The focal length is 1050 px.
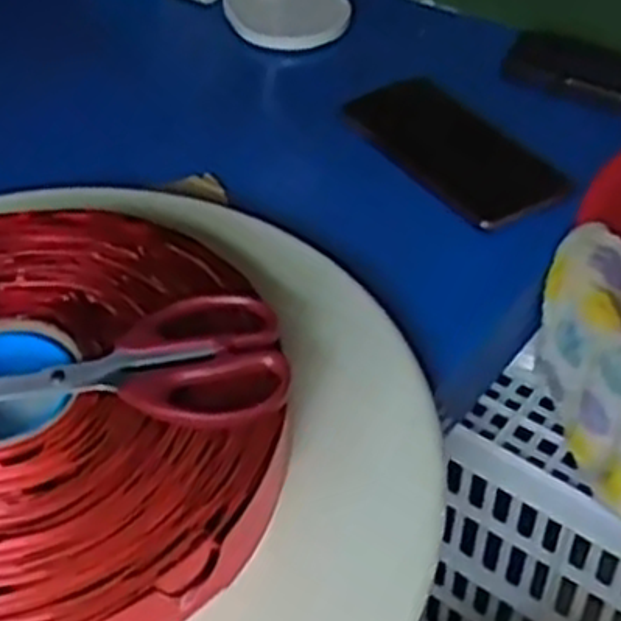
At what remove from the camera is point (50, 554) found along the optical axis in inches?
17.08

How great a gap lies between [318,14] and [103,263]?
401 mm

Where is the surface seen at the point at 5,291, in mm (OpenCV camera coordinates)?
(-164, -10, 550)

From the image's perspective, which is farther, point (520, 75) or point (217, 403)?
point (520, 75)

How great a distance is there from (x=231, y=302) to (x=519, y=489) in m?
0.259

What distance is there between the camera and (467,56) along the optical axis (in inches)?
33.04

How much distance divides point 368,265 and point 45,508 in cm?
34.1

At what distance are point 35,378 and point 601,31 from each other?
63.0 centimetres

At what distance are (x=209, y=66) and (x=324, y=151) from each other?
149mm

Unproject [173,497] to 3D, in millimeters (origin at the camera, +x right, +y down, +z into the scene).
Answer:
(-59, 80, 454)

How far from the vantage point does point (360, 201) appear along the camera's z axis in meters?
0.737

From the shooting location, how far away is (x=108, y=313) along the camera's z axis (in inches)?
21.25

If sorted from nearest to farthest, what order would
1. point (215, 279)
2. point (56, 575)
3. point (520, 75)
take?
1. point (56, 575)
2. point (215, 279)
3. point (520, 75)

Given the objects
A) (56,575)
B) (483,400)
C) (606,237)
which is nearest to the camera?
(56,575)

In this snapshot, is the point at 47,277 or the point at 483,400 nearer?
the point at 47,277

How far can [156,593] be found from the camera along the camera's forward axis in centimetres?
42.9

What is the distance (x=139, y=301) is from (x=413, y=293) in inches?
9.12

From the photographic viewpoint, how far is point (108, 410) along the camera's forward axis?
1.598 ft

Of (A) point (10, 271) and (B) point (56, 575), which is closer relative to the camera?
(B) point (56, 575)

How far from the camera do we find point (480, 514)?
744 mm

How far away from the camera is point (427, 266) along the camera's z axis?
70.1 cm

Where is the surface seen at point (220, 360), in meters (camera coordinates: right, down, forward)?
(-0.043, 0.024, 0.501)

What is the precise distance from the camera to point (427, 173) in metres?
0.722
